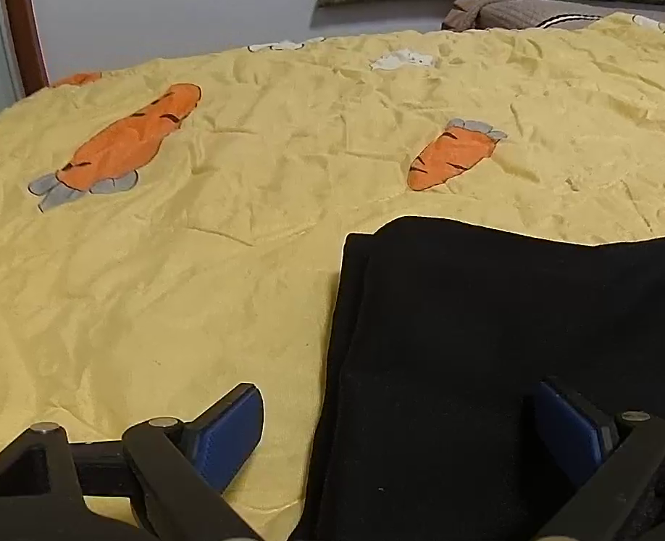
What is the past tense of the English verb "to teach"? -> Taught.
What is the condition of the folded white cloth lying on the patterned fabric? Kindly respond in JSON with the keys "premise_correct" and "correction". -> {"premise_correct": false, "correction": "The folded cloth lying on the patterned fabric is black, not white."}
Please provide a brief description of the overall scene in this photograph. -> The photograph shows a wrinkled yellow fabric surface decorated with orange carrots and some white figures. A folded piece of black cloth lies on it toward the right, and two gripper fingers with blue pads are visible in the foreground. A plain, pale wall stands in the background.
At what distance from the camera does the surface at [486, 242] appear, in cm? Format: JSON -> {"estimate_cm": 18.7}
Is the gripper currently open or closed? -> It is open.
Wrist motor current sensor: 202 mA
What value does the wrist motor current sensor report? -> The wrist motor current sensor reports 202 mA.
